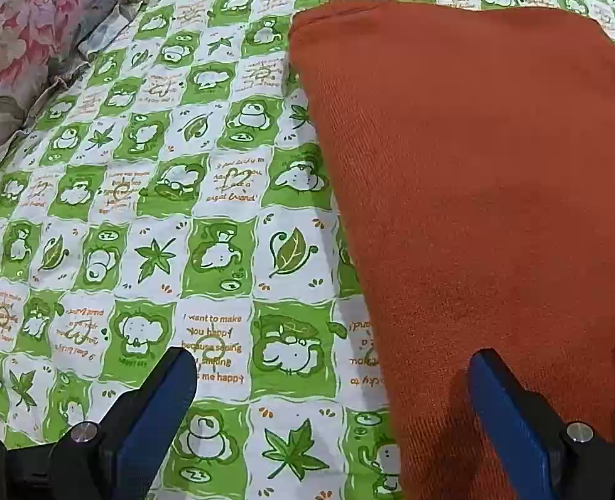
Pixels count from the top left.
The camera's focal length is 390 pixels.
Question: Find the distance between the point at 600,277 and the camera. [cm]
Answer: 14.5 cm.

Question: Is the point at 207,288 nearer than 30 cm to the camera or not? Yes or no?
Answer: Yes.

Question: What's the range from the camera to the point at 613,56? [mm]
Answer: 187 mm.

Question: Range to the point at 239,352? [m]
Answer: 0.179 m.

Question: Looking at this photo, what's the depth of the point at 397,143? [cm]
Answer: 19.5 cm.

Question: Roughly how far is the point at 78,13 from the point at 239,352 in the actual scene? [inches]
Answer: 15.2 in.

